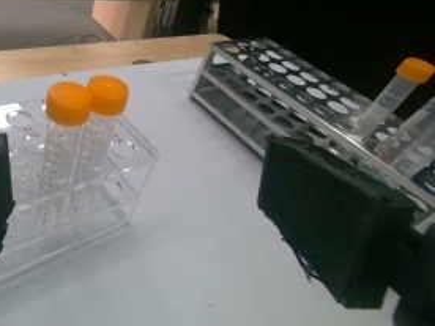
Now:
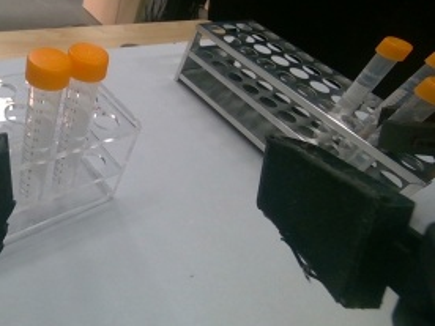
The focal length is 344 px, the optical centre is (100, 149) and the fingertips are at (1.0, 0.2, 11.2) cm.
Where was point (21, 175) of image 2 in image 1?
[38, 206]
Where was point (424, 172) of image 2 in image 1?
out of view
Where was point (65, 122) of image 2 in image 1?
[83, 153]
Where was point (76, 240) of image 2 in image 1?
[92, 267]
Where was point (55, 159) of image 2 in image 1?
[73, 190]
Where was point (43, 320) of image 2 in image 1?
out of view
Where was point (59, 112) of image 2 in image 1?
[78, 145]
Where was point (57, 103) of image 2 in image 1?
[77, 137]
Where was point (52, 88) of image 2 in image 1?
[72, 124]
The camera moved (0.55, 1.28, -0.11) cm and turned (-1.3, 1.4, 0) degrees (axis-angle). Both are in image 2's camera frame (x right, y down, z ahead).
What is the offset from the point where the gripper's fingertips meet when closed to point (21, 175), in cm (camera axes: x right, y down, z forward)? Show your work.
Same point in image 1: (38, 206)
Lens distortion: small
Corrected for the turn = (38, 206) rotated by (1.3, -1.4, 0) degrees = (30, 198)
Shift in y = 198 - 175 = 23 px
Pixels from centre = 198 - 149 = 49 px
Depth = (focal length * move down - pixels from centre * move ahead) / shift = (344 * 1.28 - 49 * (-0.11)) / 23 = (440.32 - (-5.39)) / 23 = 445.71 / 23 = 19.4 cm
Right of the camera = (x - centre x) * depth / focal length = (21 - 100) * 19.4 / 344 = -4.5 cm
Down from the camera = (y - centre y) * depth / focal length = (175 - 149) * 19.4 / 344 = 1.5 cm
Offset = (right, down, depth) - fingertips = (-4.5, 1.5, 19.4) - (1.0, 0.2, 11.2) = (-5.5, 1.3, 8.2) cm
If I closed now, would that point be between the fingertips? no
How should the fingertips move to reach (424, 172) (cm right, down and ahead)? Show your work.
Same point in image 1: out of view, so can't triangulate
Depth by eye: about 24.7 cm
Right of the camera: about 23.6 cm
Down from the camera: about 1.6 cm
Offset = (right, down, depth) - fingertips = (23.6, 1.6, 24.7) - (1.0, 0.2, 11.2) = (22.6, 1.4, 13.5) cm
If I closed now, would that point be between the fingertips? no
